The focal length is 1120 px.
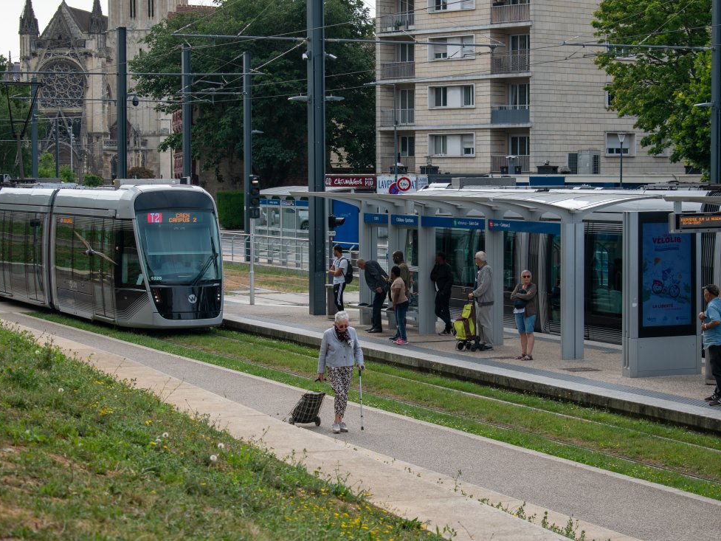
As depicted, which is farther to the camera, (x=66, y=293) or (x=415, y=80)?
(x=415, y=80)

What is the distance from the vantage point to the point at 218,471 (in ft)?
29.6

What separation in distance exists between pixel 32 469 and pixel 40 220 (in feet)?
65.3

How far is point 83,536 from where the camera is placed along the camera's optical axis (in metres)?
6.48

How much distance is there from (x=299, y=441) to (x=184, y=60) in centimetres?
3471

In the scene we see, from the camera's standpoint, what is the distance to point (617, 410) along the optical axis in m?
14.9

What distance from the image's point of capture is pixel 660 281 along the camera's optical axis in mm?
17011

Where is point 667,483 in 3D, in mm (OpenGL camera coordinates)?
(3047, -2110, -11122)

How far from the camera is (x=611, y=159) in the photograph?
189ft

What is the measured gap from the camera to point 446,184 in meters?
29.2

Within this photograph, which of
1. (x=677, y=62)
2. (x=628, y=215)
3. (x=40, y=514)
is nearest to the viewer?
(x=40, y=514)

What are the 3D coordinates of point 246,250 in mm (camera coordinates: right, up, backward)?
(-4891, 852, -48122)

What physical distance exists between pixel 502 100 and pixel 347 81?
712 inches

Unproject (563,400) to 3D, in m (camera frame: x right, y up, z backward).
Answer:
(2.86, -1.83, -15.82)

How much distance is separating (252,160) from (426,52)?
1748 centimetres

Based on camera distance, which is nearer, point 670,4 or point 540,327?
point 540,327

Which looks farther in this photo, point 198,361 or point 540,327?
point 540,327

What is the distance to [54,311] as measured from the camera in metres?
27.7

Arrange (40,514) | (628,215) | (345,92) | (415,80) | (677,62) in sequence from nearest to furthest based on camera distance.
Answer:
(40,514) < (628,215) < (677,62) < (415,80) < (345,92)

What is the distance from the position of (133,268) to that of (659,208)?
10299 mm

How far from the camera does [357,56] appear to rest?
238 feet

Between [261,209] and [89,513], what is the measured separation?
44.0 m

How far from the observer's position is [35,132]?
6604 centimetres
